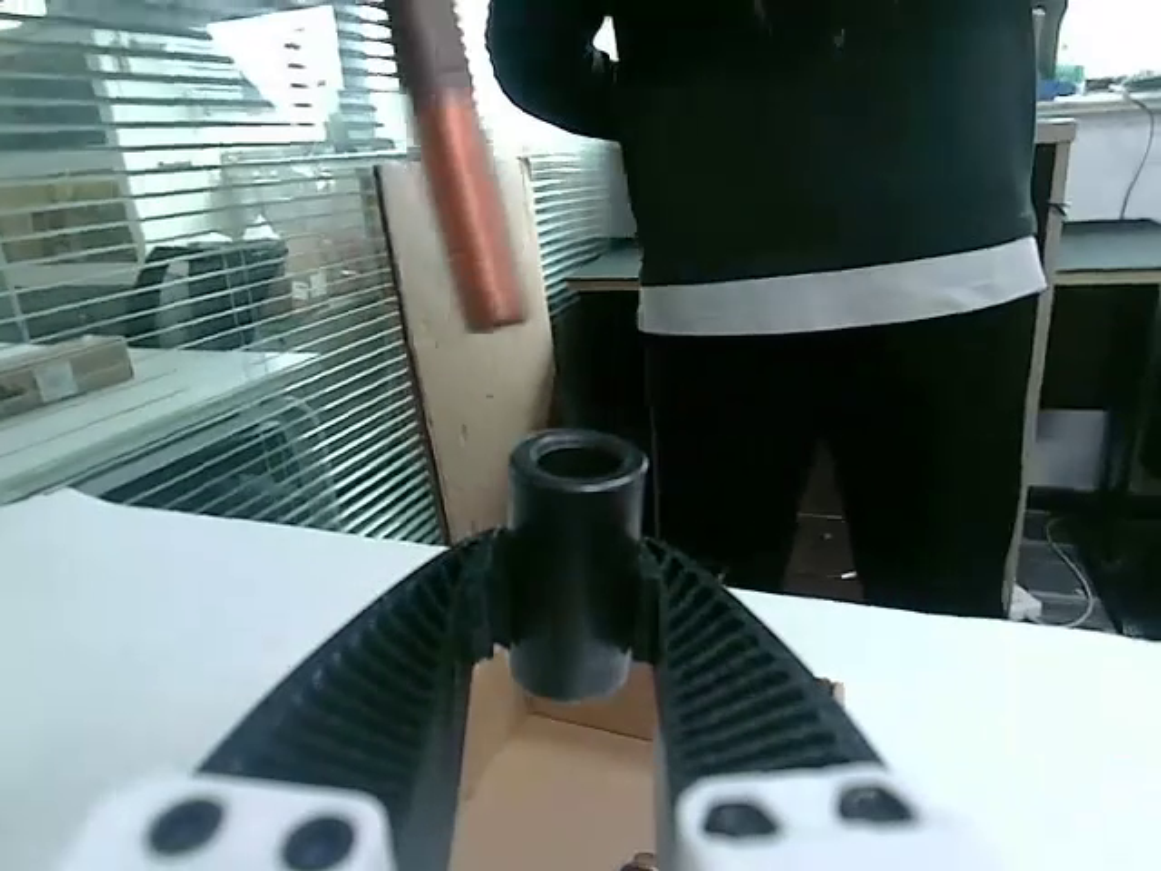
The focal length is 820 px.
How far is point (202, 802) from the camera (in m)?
0.074
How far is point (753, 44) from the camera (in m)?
0.698
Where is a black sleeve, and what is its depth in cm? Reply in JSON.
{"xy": [577, 545], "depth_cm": 12.4}
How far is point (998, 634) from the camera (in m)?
0.480
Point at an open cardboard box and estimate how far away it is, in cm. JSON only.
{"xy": [545, 808], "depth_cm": 36.3}
